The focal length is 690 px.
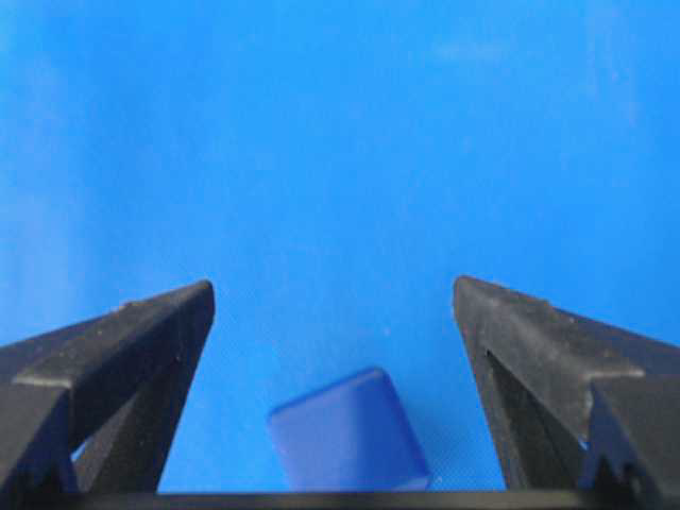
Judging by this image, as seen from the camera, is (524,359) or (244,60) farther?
(244,60)

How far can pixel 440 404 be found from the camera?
24.1 centimetres

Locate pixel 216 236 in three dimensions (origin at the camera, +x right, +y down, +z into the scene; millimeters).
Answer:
(-46, -11, 265)

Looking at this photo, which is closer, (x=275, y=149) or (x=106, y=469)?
(x=106, y=469)

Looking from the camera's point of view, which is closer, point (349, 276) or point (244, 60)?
point (349, 276)

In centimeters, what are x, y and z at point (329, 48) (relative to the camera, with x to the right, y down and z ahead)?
(-0.2, -9.1, 29.1)

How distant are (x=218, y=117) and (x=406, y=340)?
0.12 meters

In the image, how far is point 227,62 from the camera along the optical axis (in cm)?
29.1

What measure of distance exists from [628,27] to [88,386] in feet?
0.90

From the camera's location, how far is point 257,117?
28.1cm

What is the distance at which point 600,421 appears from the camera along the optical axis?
85mm

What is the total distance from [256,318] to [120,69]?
0.12m

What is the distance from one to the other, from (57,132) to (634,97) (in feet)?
0.77

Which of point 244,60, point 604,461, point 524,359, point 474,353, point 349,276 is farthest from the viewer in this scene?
point 244,60

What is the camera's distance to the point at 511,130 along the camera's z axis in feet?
0.90

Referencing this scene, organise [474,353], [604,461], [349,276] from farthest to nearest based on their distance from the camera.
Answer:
[349,276]
[474,353]
[604,461]

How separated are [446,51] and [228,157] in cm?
10.1

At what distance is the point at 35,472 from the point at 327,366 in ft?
0.55

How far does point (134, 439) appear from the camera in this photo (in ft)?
0.40

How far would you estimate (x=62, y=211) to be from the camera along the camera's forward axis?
27.1 centimetres

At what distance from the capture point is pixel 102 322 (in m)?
0.12

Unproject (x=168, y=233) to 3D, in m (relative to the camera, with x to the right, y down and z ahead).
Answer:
(-0.064, -0.012, 0.266)

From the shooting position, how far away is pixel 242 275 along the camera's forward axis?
25.9 centimetres
